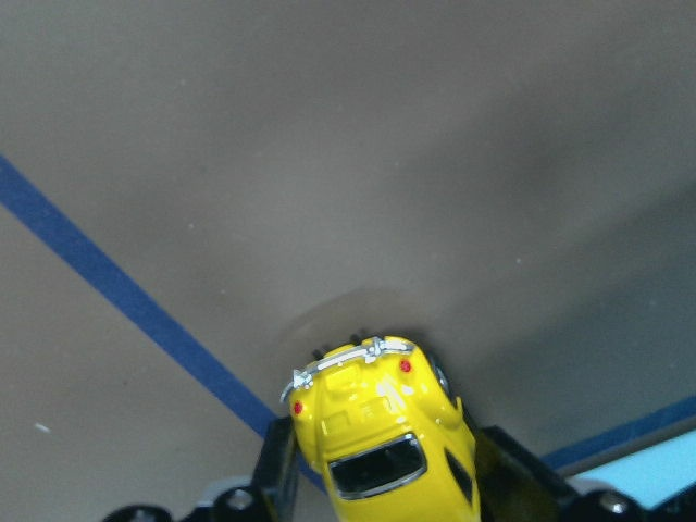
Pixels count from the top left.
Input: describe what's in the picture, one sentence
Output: A yellow toy car sits between black gripper fingers over a grey-brown surface marked with blue lines.
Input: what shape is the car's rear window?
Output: Rounded rectangle
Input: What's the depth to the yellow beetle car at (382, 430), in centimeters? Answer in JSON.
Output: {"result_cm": 12.5}
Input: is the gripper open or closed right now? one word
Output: Open
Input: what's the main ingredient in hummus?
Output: Chickpeas
